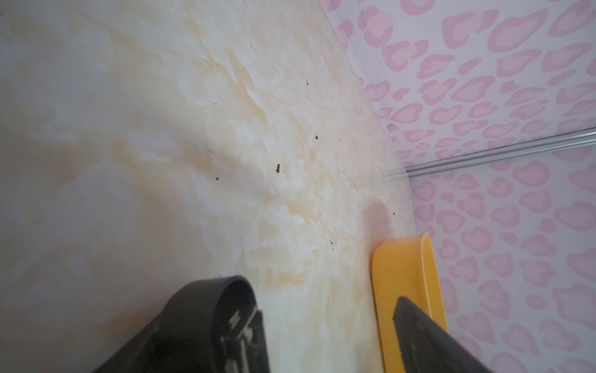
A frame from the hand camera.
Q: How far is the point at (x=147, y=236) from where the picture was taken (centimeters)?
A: 9
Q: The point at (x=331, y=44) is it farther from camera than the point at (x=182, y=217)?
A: Yes.
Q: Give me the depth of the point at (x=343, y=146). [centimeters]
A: 30
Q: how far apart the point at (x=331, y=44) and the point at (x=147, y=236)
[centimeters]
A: 34
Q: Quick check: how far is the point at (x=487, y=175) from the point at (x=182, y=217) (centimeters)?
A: 88
